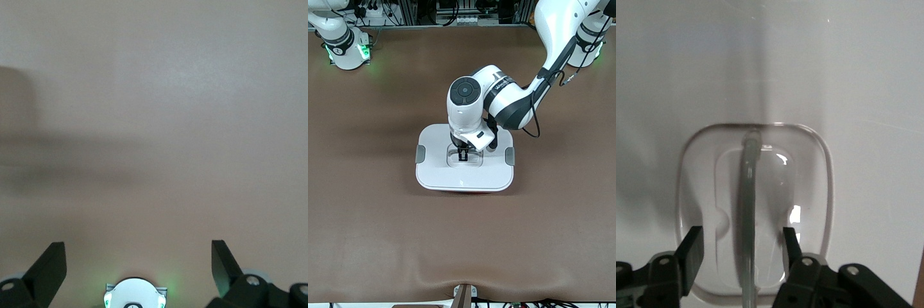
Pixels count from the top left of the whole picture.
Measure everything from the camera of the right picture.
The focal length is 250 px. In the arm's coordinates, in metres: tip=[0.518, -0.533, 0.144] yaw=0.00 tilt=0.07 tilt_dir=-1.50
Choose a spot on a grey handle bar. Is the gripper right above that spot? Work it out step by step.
Grey handle bar: at (749, 193)
Spot straight below the gripper: (743, 242)
Gap right in the picture ≈ 0.005 m
Gap up in the picture ≈ 0.036 m
Picture right, in the arm's axes = (cos(yaw), sin(yaw)) = (cos(0.00), sin(0.00)) = (1.000, 0.000)
Picture up, in the arm's axes = (-sin(yaw), cos(yaw)) = (0.000, 1.000)
Move = gap right × picture right + gap up × picture up = 0.005 × (1.000, 0.000) + 0.036 × (0.000, 1.000) = (0.005, 0.036) m
New position = tip + move = (0.518, -0.533) + (0.005, 0.036) = (0.523, -0.497) m
Distance to move = √(0.005² + 0.036²) = 0.036 m
Lined up (within 0.02 m)? 0.036 ≥ 0.02, so no
